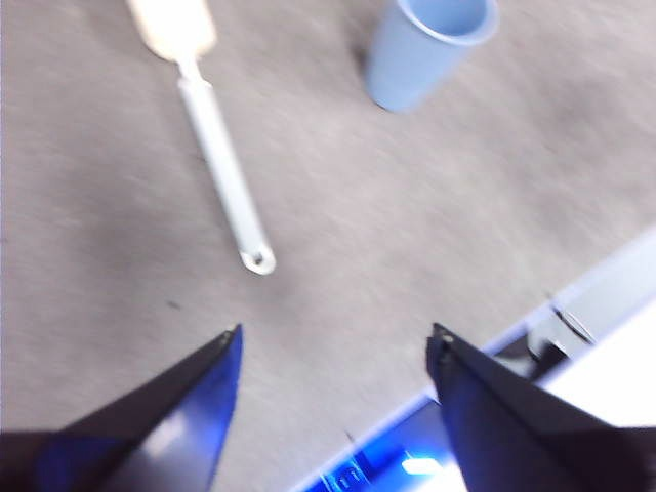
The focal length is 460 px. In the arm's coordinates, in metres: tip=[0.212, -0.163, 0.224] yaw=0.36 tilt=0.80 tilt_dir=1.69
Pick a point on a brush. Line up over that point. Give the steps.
Brush: pixel (217, 144)
Going straight down, the gripper lands at: (264, 406)
Gap right in the picture ≈ -0.050 m
Gap up in the picture ≈ 0.190 m
Picture right, in the arm's axes = (cos(yaw), sin(yaw)) = (cos(0.36), sin(0.36)) = (0.936, 0.352)
Picture up, in the arm's axes = (-sin(yaw), cos(yaw)) = (-0.352, 0.936)
Move = gap right × picture right + gap up × picture up = -0.050 × (0.936, 0.352) + 0.190 × (-0.352, 0.936) = (-0.114, 0.160) m
Target = tip + move = (0.212, -0.163) + (-0.114, 0.160) = (0.098, -0.003) m
Distance to move = √((-0.114)² + 0.160²) = 0.196 m
Lined up before moving (within 0.02 m)? 0.196 ≥ 0.02, so no
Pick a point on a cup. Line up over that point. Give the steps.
Cup: pixel (425, 46)
Going straight down, the gripper lands at: (264, 406)
Gap right in the picture ≈ 0.099 m
Gap up in the picture ≈ 0.254 m
Picture right, in the arm's axes = (cos(yaw), sin(yaw)) = (cos(0.36), sin(0.36)) = (0.936, 0.352)
Picture up, in the arm's axes = (-sin(yaw), cos(yaw)) = (-0.352, 0.936)
Move = gap right × picture right + gap up × picture up = 0.099 × (0.936, 0.352) + 0.254 × (-0.352, 0.936) = (0.003, 0.273) m
Target = tip + move = (0.212, -0.163) + (0.003, 0.273) = (0.215, 0.110) m
Distance to move = √(0.003² + 0.273²) = 0.273 m
Lined up before moving (within 0.02 m)? 0.273 ≥ 0.02, so no
